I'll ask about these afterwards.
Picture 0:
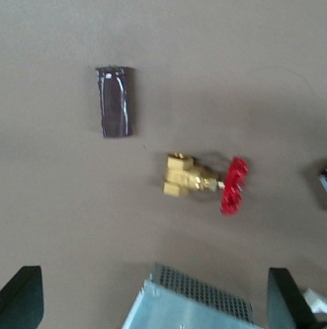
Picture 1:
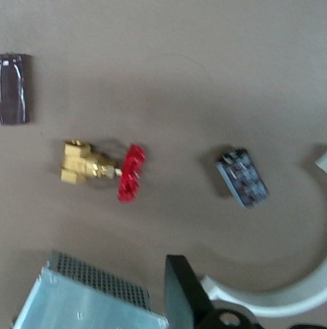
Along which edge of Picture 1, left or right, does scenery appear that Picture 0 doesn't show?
Right
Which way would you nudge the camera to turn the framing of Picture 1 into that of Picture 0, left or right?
Left
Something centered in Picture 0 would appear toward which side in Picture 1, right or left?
Left
